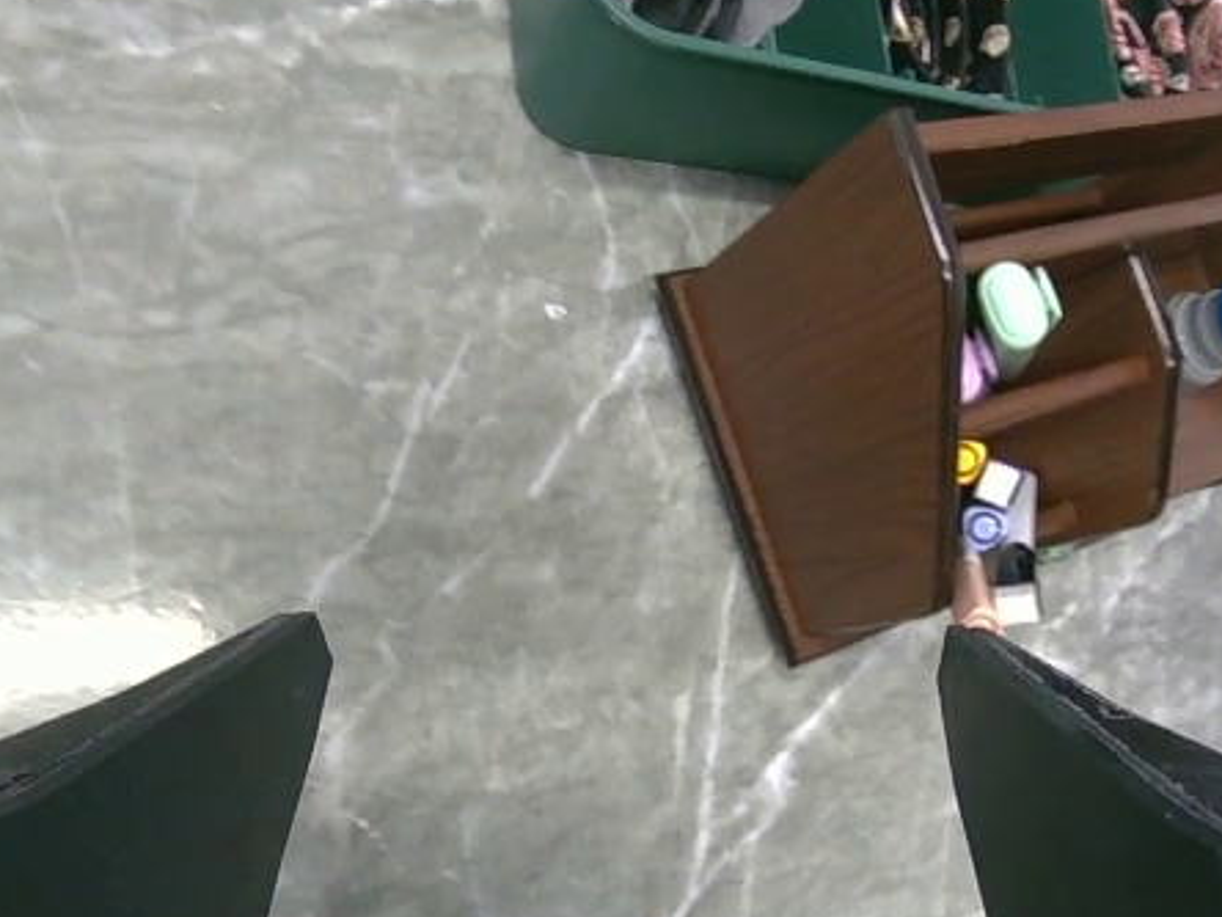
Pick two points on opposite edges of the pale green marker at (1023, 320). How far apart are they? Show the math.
Physical span ~ 2.5 cm
Edges: (1006, 264), (1033, 353)
Span in pixels = sqrt((1033 - 1006)**2 + (353 - 264)**2) = 93 px
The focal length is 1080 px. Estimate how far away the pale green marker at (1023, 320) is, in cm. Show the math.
Depth = focal length * physical span / span in pixels = 1080 * 2.5 / 93 = 29.0 cm
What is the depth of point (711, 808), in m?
0.366
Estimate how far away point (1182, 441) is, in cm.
37.6
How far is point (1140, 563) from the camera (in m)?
0.480
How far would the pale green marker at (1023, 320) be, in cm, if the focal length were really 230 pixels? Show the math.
Depth = focal length * physical span / span in pixels = 230 * 2.5 / 93 = 6.2 cm
